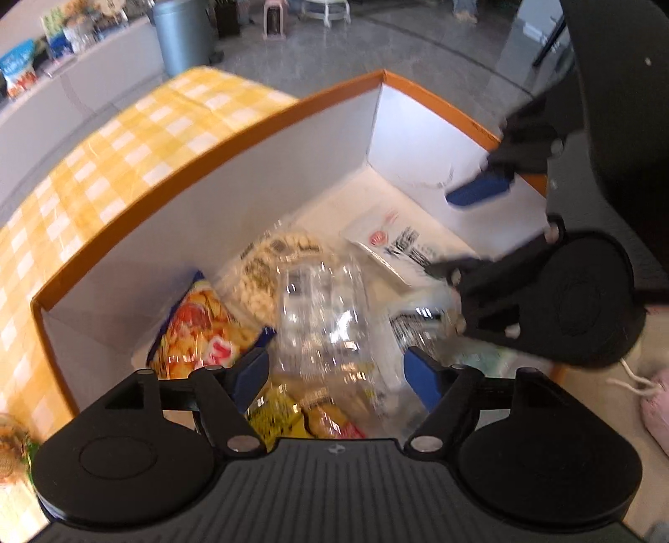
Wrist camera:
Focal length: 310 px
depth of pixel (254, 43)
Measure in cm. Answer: 119.1cm.
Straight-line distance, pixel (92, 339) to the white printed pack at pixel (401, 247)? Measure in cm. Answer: 23.5cm.
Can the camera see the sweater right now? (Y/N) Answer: N.
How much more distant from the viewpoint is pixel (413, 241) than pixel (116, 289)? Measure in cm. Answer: 9.8cm.
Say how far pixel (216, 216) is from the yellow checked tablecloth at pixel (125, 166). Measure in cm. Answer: 19.2cm.
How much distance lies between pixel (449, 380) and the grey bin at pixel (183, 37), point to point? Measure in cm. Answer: 144.9cm.
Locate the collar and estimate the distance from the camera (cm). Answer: Not found.
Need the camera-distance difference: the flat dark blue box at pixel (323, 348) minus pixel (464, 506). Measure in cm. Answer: Flat dark blue box not visible.
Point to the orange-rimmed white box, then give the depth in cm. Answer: (267, 176), 19.6cm
